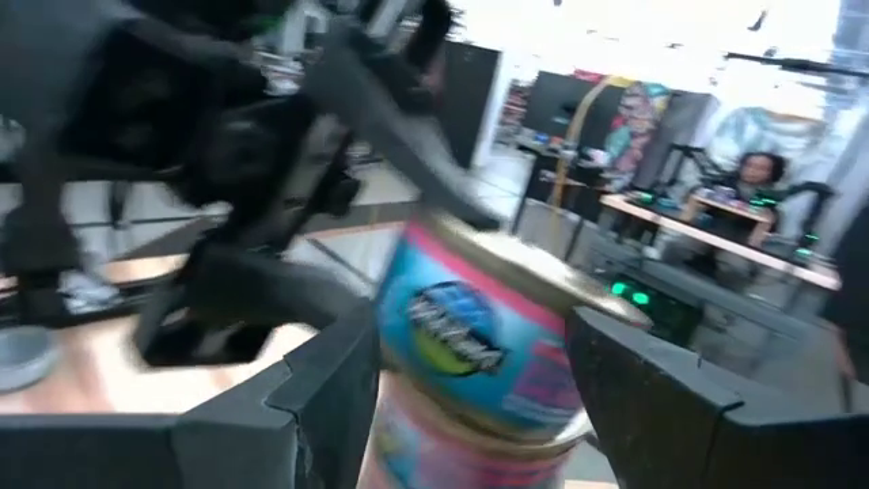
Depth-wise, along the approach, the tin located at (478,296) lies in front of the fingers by 0.7cm.
